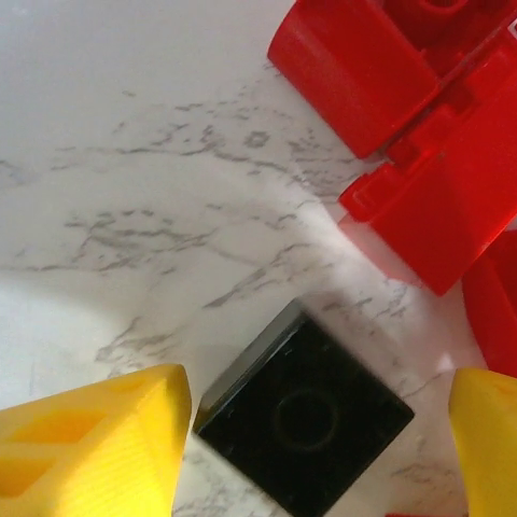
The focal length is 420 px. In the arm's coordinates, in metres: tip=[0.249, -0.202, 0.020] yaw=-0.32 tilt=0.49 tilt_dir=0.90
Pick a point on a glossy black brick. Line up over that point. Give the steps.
Glossy black brick: pixel (302, 425)
Where the gripper would land: (320, 388)
Gap right in the image ≈ -0.005 m
Gap up in the image ≈ -0.004 m
Image right, in the arm's axes = (cos(yaw), sin(yaw)) = (cos(-0.32), sin(-0.32)) = (0.949, -0.315)
Image up, in the arm's axes = (-sin(yaw), cos(yaw)) = (0.315, 0.949)
Move = gap right · image right + gap up · image up = -0.005 · (0.949, -0.315) + (-0.004) · (0.315, 0.949) = (-0.006, -0.002) m
New position = tip + move = (0.249, -0.202) + (-0.006, -0.002) = (0.243, -0.204) m
Length of the move = √((-0.006)² + (-0.002)²) = 0.006 m
Lined up already (within 0.02 m)? 0.006 < 0.02, so yes
